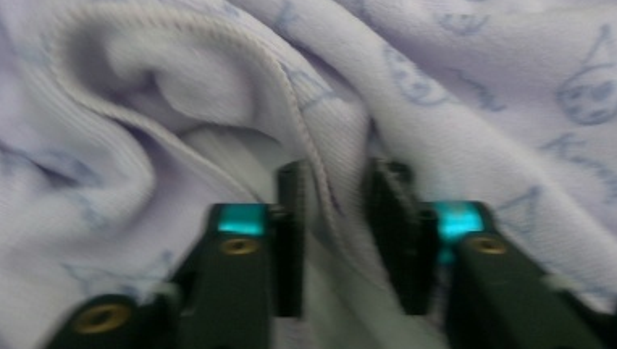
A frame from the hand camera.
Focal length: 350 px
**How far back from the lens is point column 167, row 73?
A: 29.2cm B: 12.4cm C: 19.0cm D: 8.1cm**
B

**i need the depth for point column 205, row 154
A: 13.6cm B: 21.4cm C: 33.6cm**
A

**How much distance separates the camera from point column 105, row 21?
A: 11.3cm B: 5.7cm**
A

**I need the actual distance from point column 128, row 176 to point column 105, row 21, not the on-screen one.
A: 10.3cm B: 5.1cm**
B

